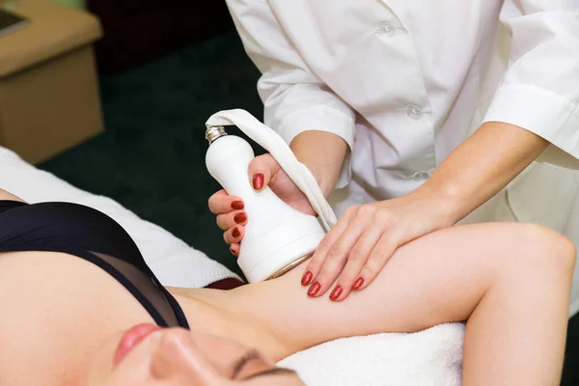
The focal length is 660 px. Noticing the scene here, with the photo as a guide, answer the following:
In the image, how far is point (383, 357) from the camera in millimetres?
902

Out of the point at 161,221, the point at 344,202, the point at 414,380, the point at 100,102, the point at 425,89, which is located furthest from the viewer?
the point at 100,102

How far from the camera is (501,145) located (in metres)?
1.05

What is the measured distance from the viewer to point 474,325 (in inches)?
36.1

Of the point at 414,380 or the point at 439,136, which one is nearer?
the point at 414,380

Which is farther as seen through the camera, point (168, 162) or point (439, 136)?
point (168, 162)

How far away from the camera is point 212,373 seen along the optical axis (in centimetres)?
69

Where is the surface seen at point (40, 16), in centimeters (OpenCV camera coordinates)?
(-100, -70, 266)

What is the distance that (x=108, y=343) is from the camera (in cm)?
80

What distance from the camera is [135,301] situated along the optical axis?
89cm

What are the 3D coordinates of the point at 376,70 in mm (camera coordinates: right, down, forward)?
(161, -225, 1222)

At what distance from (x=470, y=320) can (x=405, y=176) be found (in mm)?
470

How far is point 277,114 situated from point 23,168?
0.61 metres

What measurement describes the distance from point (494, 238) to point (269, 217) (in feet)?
1.07

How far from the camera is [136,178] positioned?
2705 millimetres

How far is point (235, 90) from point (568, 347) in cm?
191

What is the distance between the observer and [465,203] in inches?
40.6

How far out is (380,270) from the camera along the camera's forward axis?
0.95 meters

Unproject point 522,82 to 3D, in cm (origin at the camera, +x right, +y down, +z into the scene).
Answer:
(38, -18, 108)

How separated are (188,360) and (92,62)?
231 centimetres

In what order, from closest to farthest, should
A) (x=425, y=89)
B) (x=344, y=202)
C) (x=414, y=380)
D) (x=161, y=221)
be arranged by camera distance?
1. (x=414, y=380)
2. (x=425, y=89)
3. (x=344, y=202)
4. (x=161, y=221)

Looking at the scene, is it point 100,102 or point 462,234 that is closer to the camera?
point 462,234

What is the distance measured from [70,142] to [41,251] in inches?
79.5
